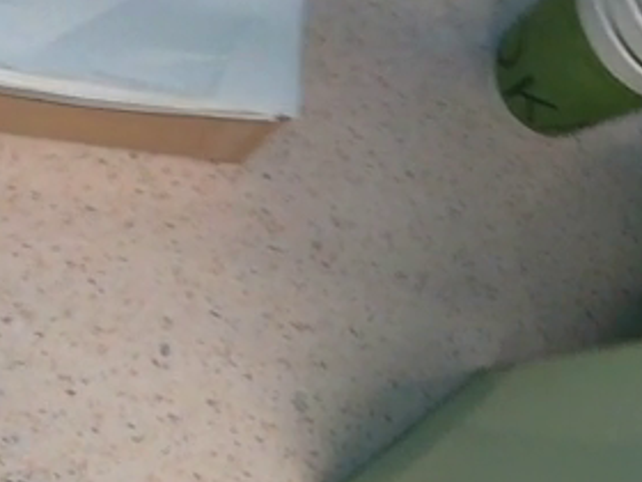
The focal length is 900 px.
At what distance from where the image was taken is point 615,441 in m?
0.27

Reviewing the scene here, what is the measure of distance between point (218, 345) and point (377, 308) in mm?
78

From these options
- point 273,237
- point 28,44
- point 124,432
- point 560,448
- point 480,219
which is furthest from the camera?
point 480,219

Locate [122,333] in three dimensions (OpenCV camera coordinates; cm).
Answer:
(-8.2, 3.8, 37.4)

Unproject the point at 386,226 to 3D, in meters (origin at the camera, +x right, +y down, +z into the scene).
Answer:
(0.031, -0.007, 0.430)

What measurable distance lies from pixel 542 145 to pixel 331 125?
0.401 ft

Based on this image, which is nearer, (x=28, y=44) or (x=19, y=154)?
(x=28, y=44)

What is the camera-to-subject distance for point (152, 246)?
38.6 centimetres

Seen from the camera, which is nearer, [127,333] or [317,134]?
[127,333]

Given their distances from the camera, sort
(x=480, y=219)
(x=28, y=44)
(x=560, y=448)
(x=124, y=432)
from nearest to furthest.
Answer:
1. (x=560, y=448)
2. (x=28, y=44)
3. (x=124, y=432)
4. (x=480, y=219)

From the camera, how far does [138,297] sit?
14.95 inches

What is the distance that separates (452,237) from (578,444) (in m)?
0.17

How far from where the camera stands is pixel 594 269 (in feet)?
1.55

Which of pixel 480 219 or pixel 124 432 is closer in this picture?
pixel 124 432

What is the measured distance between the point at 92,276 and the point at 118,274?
1.0 cm

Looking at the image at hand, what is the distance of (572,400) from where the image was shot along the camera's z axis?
321 millimetres

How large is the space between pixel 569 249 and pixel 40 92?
0.28 metres

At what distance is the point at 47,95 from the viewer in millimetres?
328

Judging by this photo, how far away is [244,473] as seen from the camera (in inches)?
15.00

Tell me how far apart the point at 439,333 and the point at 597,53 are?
0.15 meters

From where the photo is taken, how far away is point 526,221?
462mm

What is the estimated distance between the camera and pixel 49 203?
14.72 inches

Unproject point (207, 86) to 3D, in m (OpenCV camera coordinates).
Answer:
(-0.044, -0.060, 0.345)
